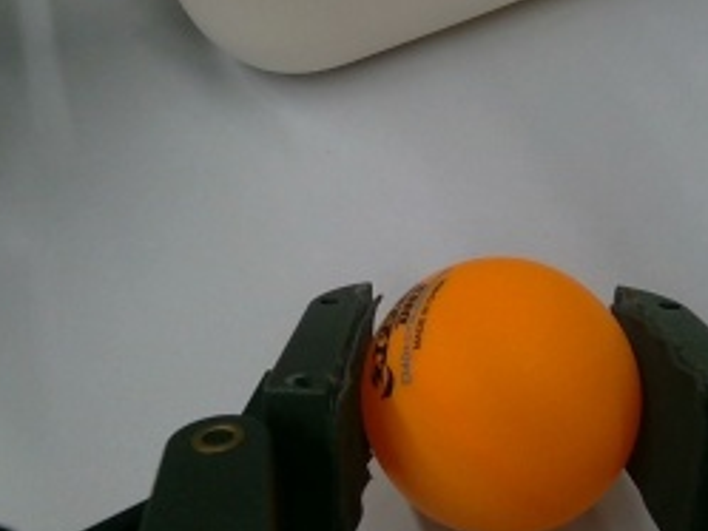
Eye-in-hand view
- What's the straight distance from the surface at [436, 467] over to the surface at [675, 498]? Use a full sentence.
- Between the surface at [436, 467] and the surface at [675, 498], the distance is 27 mm.
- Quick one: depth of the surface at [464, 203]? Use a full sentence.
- The surface at [464, 203] sits 147 mm from the camera.
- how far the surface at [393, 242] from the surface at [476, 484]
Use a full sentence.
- As the crow flies, the surface at [393, 242] to the surface at [476, 484] is 86 mm.
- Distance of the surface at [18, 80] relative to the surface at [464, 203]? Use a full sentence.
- The real-world distance between the surface at [464, 203] and the surface at [18, 80] is approximately 145 mm.
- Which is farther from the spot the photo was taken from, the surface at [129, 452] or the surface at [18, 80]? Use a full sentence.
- Of the surface at [129, 452] and the surface at [18, 80], the one farther from the camera is the surface at [18, 80].
